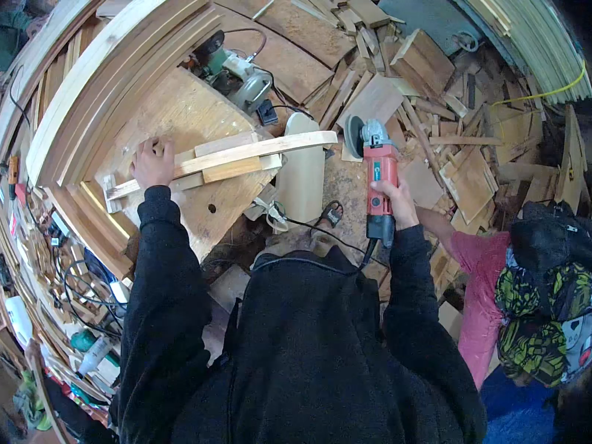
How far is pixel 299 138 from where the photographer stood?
39.6 centimetres

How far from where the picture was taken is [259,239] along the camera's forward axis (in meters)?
1.240

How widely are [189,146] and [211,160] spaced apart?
0.087 metres

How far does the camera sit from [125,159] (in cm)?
41.6

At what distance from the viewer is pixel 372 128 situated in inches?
15.99

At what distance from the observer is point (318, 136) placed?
0.404m

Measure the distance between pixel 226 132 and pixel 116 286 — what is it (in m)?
0.465

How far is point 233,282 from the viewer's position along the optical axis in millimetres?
964

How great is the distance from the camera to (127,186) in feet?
1.309

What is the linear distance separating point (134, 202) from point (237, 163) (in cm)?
28.0

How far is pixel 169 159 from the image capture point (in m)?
0.372

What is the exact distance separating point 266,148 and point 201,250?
260mm

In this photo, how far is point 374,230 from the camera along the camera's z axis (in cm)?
41.5

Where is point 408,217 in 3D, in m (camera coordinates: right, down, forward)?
(0.203, -0.008, 0.375)

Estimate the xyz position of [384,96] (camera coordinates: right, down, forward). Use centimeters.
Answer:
(48.8, -67.3, 103.4)

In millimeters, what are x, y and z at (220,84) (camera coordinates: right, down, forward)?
(-272, -514, 702)
